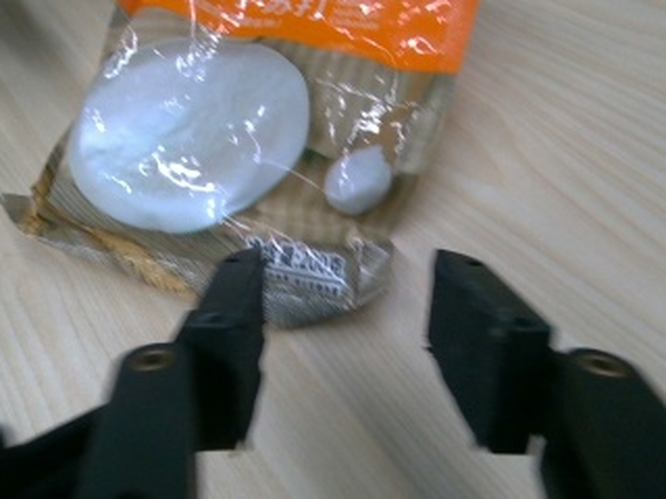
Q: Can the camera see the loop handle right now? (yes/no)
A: No.
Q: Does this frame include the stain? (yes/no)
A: No.
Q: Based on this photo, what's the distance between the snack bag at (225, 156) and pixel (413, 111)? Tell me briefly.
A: Straight-line distance, the snack bag at (225, 156) to pixel (413, 111): 6.9 centimeters.
